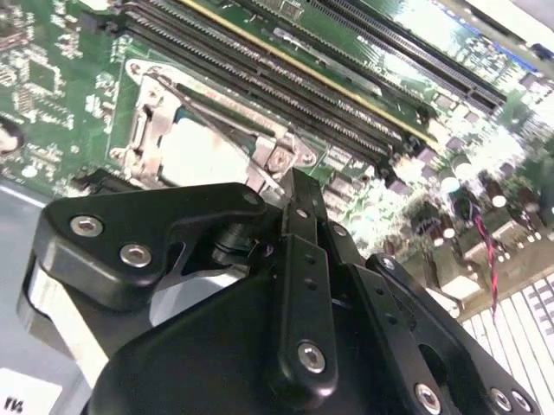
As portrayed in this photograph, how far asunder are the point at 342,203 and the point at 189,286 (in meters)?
0.121

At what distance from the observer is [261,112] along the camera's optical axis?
0.169m

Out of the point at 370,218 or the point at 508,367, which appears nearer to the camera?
the point at 508,367

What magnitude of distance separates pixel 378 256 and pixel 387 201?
7.9 centimetres

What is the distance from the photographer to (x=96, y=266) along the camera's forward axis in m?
0.064

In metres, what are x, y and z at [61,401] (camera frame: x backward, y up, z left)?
(-0.167, -0.097, 0.106)

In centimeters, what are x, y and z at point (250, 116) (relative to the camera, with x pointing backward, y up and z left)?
(-16.9, 4.4, 1.2)

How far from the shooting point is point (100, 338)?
0.205ft

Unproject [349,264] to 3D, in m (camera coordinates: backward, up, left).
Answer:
(-0.101, -0.018, -0.022)

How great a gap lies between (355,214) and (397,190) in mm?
38

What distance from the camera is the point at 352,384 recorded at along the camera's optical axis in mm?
69

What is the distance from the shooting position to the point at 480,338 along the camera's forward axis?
0.573 ft

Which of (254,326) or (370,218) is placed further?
(370,218)

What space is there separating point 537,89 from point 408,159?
0.058 m

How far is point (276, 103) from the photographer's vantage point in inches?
6.31

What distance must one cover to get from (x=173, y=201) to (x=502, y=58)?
0.140 meters

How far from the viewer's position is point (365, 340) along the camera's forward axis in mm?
79

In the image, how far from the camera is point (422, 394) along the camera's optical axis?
0.065m

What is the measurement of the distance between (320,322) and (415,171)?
0.354ft

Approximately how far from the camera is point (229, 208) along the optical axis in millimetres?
100

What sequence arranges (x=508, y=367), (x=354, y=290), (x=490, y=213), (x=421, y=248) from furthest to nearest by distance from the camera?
1. (x=421, y=248)
2. (x=490, y=213)
3. (x=508, y=367)
4. (x=354, y=290)

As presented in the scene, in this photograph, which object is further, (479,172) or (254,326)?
(479,172)

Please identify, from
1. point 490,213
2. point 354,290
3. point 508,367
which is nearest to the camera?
point 354,290
